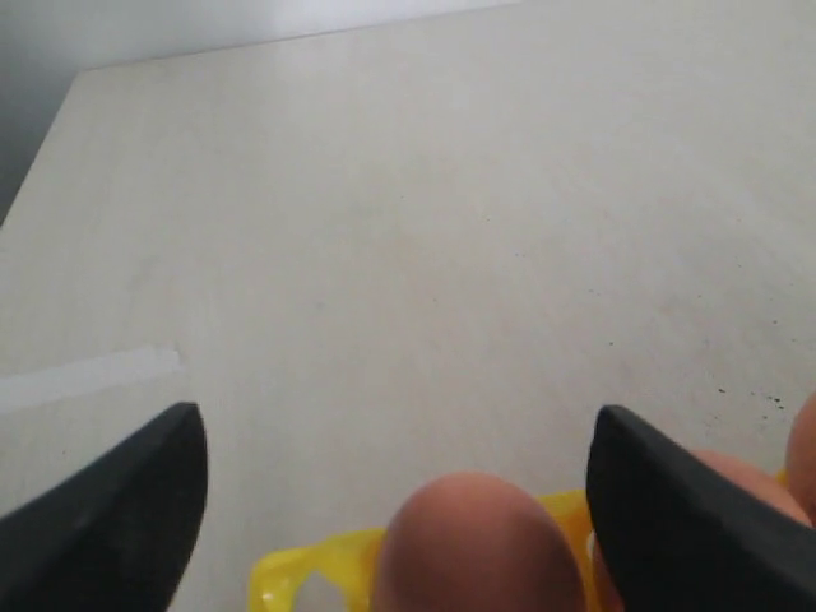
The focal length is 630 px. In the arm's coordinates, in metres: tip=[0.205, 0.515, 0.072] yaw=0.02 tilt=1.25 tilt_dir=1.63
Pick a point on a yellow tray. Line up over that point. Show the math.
Yellow tray: at (287, 580)
Going straight down, the gripper lands at: (407, 482)
Gap right in the picture ≈ -0.032 m
Gap up in the picture ≈ 0.000 m
Picture right, in the arm's axes = (cos(yaw), sin(yaw)) = (cos(0.02), sin(0.02)) = (1.000, 0.020)
Picture up, in the arm's axes = (-sin(yaw), cos(yaw)) = (-0.020, 1.000)
Move = gap right × picture right + gap up × picture up = -0.032 × (1.000, 0.020) + 0.000 × (-0.020, 1.000) = (-0.032, -0.001) m
New position = tip + move = (0.205, 0.515) + (-0.032, -0.001) = (0.173, 0.514) m
Length of the move = √((-0.032)² + (-0.001)²) = 0.032 m
Lined up before the move (within 0.02 m)? 0.032 ≥ 0.02, so no
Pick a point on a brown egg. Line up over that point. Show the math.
Brown egg: at (466, 542)
Going straight down, the gripper lands at: (407, 482)
Gap right in the picture ≈ 0.011 m
Gap up in the picture ≈ -0.017 m
Picture right, in the arm's axes = (cos(yaw), sin(yaw)) = (cos(0.02), sin(0.02)) = (1.000, 0.020)
Picture up, in the arm's axes = (-sin(yaw), cos(yaw)) = (-0.020, 1.000)
Move = gap right × picture right + gap up × picture up = 0.011 × (1.000, 0.020) + (-0.017) × (-0.020, 1.000) = (0.011, -0.017) m
New position = tip + move = (0.205, 0.515) + (0.011, -0.017) = (0.216, 0.498) m
Length of the move = √(0.011² + (-0.017)²) = 0.02025 m
Lined up before the move (within 0.02 m)? 0.02025 ≥ 0.02, so no
